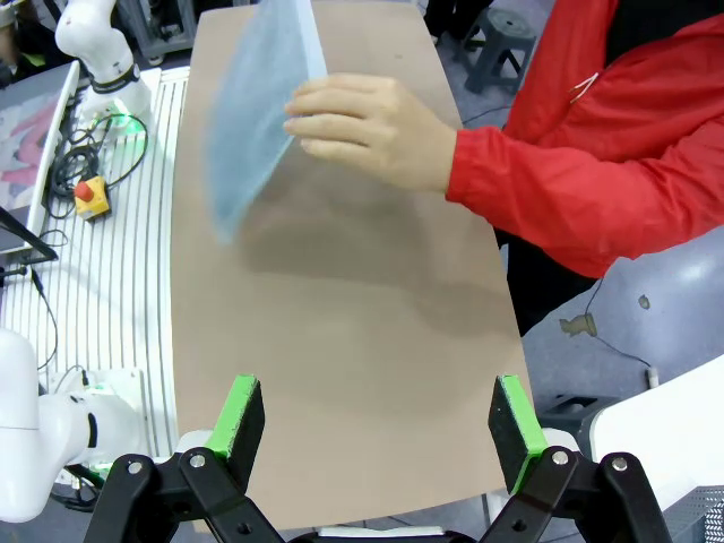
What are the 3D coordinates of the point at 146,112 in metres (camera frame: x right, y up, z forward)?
(-0.578, 0.447, 0.913)

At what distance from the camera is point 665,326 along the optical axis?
1.77m

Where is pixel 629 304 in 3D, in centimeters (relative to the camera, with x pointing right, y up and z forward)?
(134.9, -12.1, 178.2)

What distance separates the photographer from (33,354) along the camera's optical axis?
41.4 centimetres

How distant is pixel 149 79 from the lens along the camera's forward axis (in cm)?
94.2

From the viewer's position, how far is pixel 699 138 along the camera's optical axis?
344mm

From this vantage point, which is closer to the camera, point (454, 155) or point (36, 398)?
point (454, 155)

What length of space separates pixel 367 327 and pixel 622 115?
50.7 centimetres

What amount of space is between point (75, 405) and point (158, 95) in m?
0.84

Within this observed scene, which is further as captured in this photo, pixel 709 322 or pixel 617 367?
pixel 709 322

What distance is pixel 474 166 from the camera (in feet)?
1.17

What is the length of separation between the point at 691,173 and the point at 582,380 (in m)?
1.53

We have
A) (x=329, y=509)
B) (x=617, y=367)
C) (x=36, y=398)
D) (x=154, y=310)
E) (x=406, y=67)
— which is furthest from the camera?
(x=617, y=367)

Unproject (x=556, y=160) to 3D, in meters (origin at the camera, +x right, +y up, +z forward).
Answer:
(0.187, 0.118, 0.358)

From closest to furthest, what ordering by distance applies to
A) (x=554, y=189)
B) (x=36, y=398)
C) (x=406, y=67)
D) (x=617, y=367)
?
(x=554, y=189) → (x=36, y=398) → (x=406, y=67) → (x=617, y=367)

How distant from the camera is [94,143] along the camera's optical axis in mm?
837

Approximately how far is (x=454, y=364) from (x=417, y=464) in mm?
178

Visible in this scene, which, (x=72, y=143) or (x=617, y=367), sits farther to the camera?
(x=617, y=367)

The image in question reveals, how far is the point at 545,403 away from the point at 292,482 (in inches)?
53.22

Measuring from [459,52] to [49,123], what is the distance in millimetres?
2116

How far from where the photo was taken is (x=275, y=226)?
2.331 feet

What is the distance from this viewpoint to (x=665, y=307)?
181.1 cm

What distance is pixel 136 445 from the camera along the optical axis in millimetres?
665
